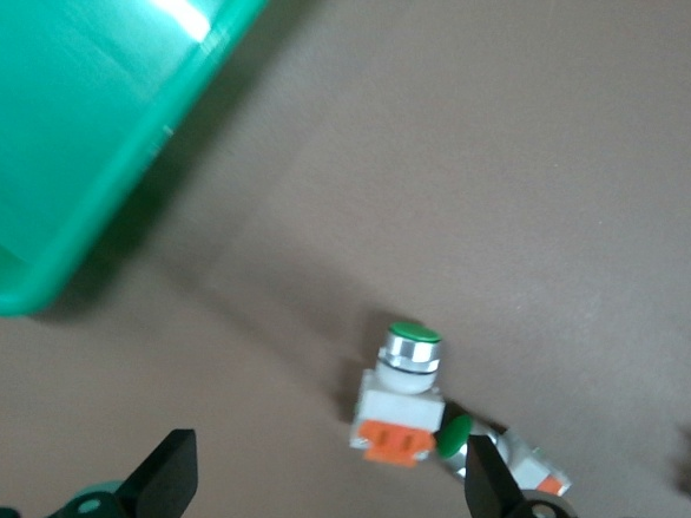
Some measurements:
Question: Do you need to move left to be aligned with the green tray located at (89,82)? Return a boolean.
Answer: true

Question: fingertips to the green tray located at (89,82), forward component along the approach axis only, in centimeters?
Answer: 6 cm

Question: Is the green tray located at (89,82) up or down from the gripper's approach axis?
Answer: up

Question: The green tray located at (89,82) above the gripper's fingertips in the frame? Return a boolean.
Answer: true

